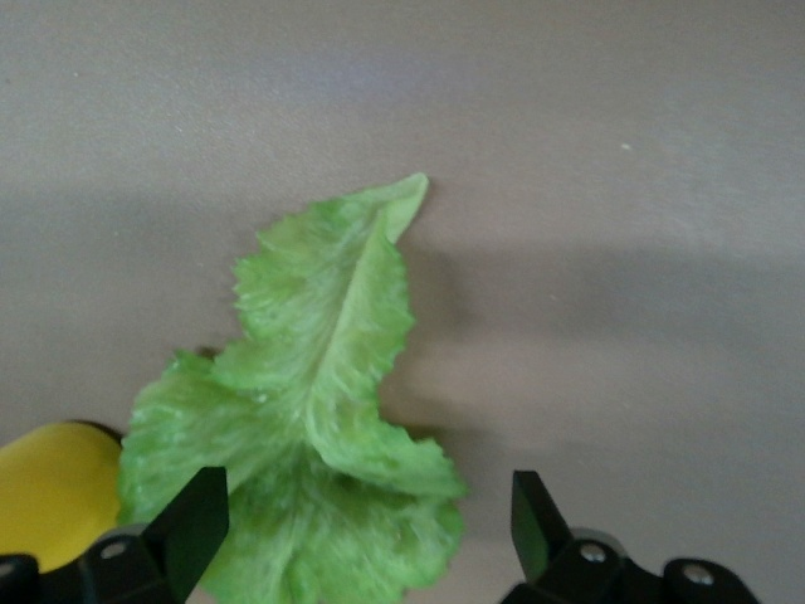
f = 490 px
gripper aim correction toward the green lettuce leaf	Left 0.01 m, down 0.02 m
